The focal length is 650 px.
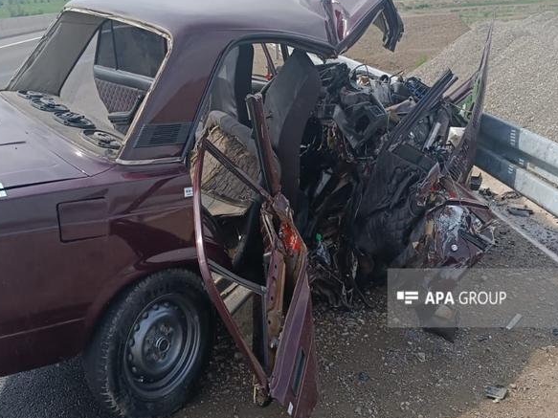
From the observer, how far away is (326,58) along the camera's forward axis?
3765mm

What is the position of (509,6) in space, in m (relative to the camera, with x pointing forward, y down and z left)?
(34.61, -10.73, -12.18)

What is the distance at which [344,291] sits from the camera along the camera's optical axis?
4.18 metres

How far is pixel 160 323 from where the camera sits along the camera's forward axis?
3202 mm

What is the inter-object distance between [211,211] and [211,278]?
3.71 feet

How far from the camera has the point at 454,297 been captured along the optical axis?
14.8ft

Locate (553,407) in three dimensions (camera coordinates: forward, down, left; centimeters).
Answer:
(345, 103, -143)

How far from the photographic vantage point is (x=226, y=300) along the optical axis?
10.0 ft

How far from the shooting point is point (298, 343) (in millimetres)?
2985

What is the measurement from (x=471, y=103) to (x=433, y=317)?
8.07ft

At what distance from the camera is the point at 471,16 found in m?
29.6

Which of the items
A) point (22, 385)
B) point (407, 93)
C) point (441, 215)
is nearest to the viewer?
point (22, 385)

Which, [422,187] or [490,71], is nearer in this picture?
[422,187]

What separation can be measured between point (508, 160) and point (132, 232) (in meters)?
3.57

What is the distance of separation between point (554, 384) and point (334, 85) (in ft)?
7.75

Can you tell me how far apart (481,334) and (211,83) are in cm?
232

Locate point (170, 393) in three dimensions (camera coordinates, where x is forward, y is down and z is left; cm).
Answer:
(328, 93, 54)

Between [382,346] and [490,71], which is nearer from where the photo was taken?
[382,346]

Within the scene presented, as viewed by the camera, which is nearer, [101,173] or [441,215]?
[101,173]

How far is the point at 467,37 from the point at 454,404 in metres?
9.89

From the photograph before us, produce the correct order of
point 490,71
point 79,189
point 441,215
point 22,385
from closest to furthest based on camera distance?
1. point 79,189
2. point 22,385
3. point 441,215
4. point 490,71

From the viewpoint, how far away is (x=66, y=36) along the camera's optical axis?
4.29 meters

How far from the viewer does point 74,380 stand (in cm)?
360
